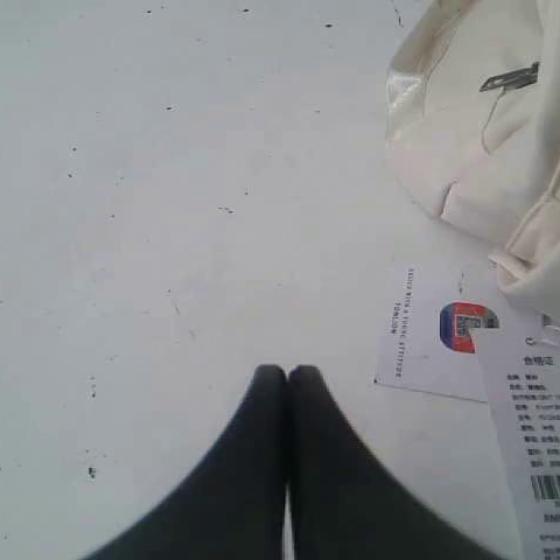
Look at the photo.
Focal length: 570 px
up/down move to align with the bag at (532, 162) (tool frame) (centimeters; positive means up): +3
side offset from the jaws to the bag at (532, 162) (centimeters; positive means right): +8
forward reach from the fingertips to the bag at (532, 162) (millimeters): 87
